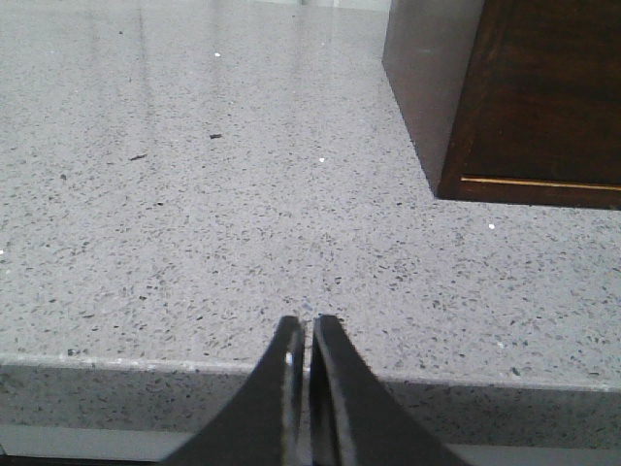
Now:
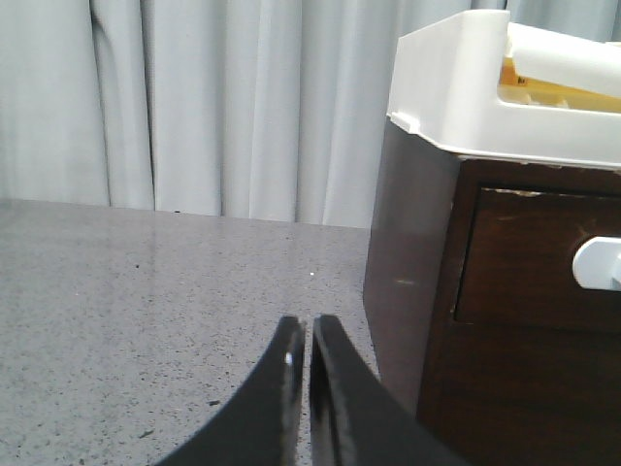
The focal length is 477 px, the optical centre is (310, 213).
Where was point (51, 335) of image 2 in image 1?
[27, 82]
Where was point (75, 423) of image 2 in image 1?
[59, 147]
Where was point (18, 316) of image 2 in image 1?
out of view
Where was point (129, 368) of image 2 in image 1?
[118, 108]
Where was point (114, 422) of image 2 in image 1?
[103, 147]
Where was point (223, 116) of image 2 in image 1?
out of view
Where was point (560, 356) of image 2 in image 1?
out of view
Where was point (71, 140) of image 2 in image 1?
out of view
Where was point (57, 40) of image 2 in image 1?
out of view
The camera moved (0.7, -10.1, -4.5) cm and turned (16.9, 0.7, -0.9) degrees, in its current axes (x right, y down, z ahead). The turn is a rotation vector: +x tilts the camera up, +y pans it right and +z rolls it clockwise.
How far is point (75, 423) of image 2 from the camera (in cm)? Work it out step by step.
Match in image 1: (59, 147)
Lens distortion: small
With the camera's turn undone = (59, 147) rotated by (-16.9, -0.7, 0.9) degrees = (51, 285)
Disparity in y = 285 - 423 = -138 px
Pixels from centre = 285 - 213 = 72 px
Depth = (focal length * move down - pixels from centre * move ahead) / disparity = (477 * (-10.1) - 72 * (-4.5)) / (-138) = (-4817.7 - (-324)) / (-138) = -4493.7 / (-138) = 32.6 cm
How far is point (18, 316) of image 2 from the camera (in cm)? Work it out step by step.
Match in image 1: out of view, so can't triangulate
Depth by eye ~ 45.9 cm
